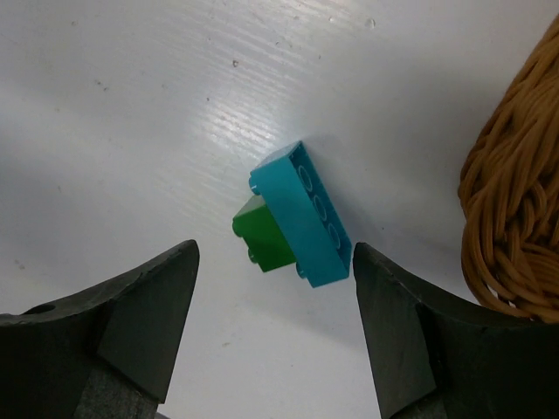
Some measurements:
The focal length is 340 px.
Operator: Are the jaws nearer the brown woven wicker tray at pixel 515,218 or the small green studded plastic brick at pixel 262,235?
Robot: The small green studded plastic brick.
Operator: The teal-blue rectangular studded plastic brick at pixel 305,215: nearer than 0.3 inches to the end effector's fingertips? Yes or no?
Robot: No.
